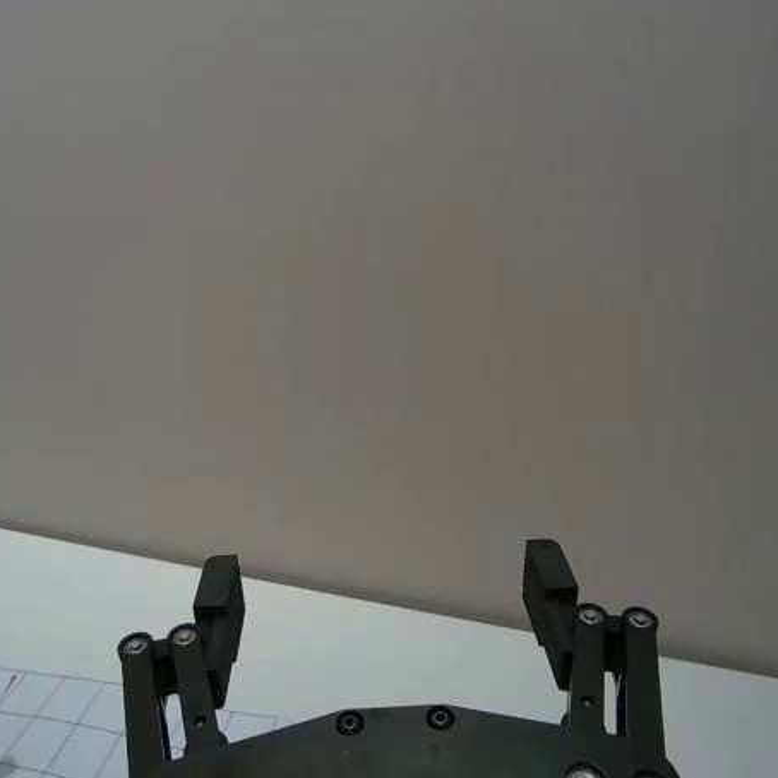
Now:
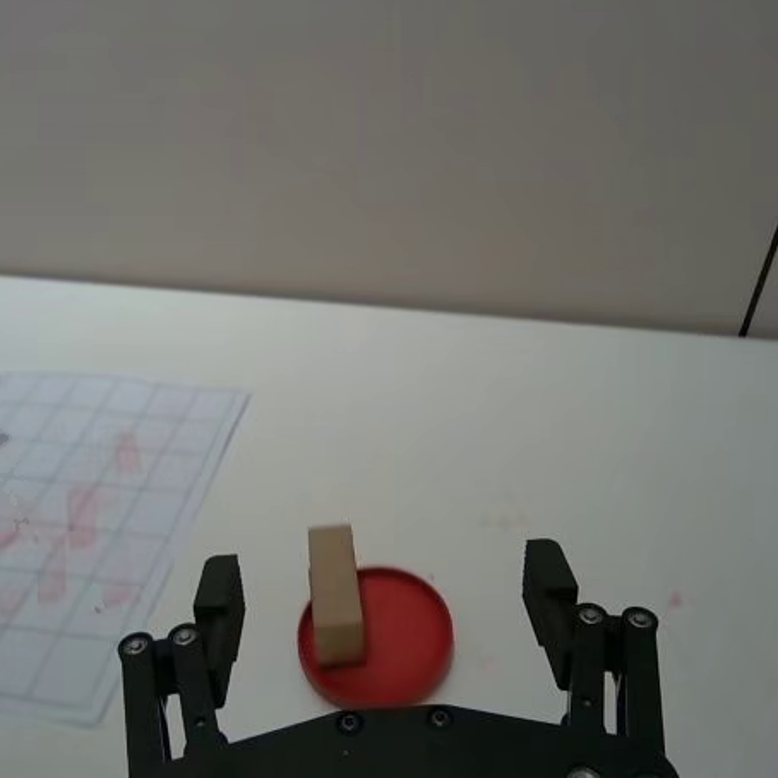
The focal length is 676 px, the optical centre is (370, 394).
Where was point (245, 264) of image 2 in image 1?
[293, 557]
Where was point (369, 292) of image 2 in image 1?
[420, 598]
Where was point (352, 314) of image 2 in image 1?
[402, 625]
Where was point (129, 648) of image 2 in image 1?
on the gripper
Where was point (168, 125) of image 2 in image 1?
[238, 424]
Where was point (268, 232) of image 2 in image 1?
[322, 530]
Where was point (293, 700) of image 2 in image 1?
out of view
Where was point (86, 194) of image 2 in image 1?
[142, 474]
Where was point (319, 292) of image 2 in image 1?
[367, 592]
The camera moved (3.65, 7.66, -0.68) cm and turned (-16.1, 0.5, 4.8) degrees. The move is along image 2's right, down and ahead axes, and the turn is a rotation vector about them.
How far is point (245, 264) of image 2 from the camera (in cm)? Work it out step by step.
Match in image 1: (293, 557)
Lens distortion: small
With the camera's turn undone = (293, 557) rotated by (16.1, -0.5, -4.8) degrees = (295, 370)
Shift in y = 370 - 264 = 106 px
Pixels from centre = 370 - 394 = -24 px
Depth = (focal length * move down - pixels from centre * move ahead) / shift = (676 * 7.66 - (-24) * (-0.68)) / 106 = (5178.16 - 16.32) / 106 = 5161.84 / 106 = 48.7 cm
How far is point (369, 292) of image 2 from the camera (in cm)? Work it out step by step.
Match in image 1: (420, 598)
Lens distortion: small
With the camera's turn undone = (420, 598) rotated by (16.1, -0.5, -4.8) degrees = (420, 398)
Shift in y = 398 - 292 = 106 px
Pixels from centre = 398 - 394 = 4 px
Depth = (focal length * move down - pixels from centre * move ahead) / shift = (676 * 7.66 - 4 * (-0.68)) / 106 = (5178.16 - (-2.72)) / 106 = 5180.88 / 106 = 48.9 cm
